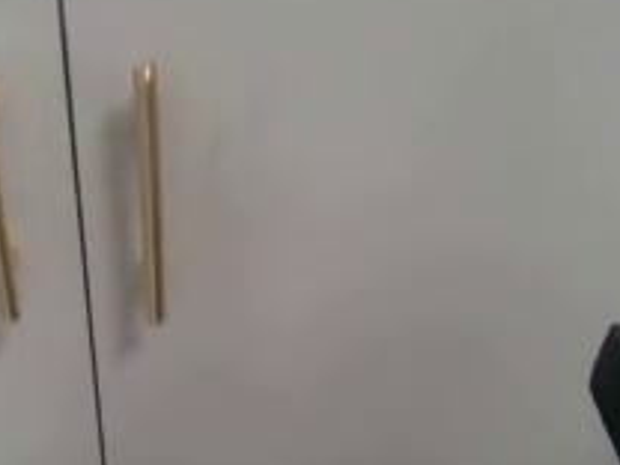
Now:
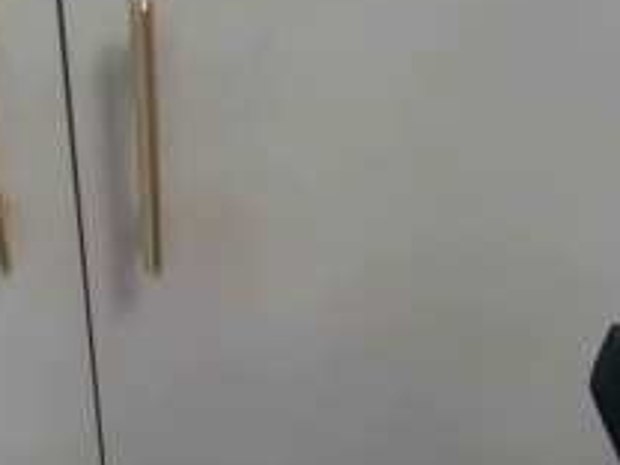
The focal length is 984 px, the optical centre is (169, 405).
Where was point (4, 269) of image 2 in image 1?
[12, 315]
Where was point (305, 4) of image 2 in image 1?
[301, 68]
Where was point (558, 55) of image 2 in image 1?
[544, 114]
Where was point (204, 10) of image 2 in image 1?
[204, 73]
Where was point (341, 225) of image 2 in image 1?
[336, 270]
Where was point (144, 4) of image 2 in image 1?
[148, 78]
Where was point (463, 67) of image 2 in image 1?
[453, 125]
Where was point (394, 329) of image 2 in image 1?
[388, 367]
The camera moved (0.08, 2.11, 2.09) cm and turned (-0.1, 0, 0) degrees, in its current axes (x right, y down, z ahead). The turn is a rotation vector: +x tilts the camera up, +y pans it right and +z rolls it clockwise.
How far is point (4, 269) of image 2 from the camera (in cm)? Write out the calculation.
Same point in image 1: (12, 315)
Lens distortion: small
Without the rotation = (12, 315) rotated by (0.1, 0, 0) degrees = (12, 313)
Shift in y = 313 - 269 = 44 px
Pixels from centre = 313 - 405 = -92 px
Depth = (focal length × move down - pixels from centre × move ahead) / shift = (984 × 2.11 - (-92) × 2.09) / 44 = (2076.24 - (-192.28)) / 44 = 2268.52 / 44 = 51.6 cm
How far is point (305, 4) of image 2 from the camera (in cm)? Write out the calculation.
Same point in image 1: (301, 68)
Lens distortion: small
Without the rotation = (301, 68) rotated by (0.1, 0, 0) degrees = (301, 66)
Shift in y = 66 - 4 = 62 px
Pixels from centre = 66 - 405 = -339 px
Depth = (focal length × move down - pixels from centre × move ahead) / shift = (984 × 2.11 - (-339) × 2.09) / 62 = (2076.24 - (-708.51)) / 62 = 2784.75 / 62 = 44.9 cm
